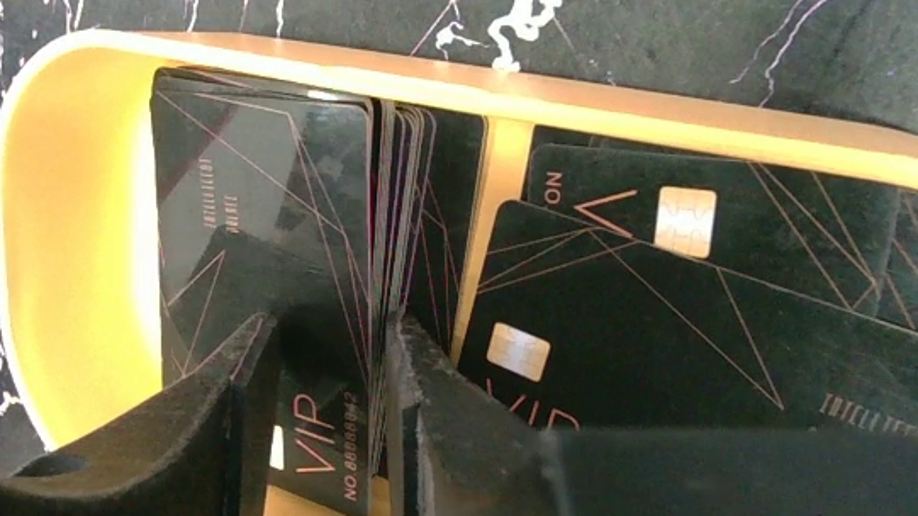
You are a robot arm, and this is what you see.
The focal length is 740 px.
Work out how far left or right the black VIP card at pixel x=793, y=226 is from the claw. (in inches)
2.8in right.
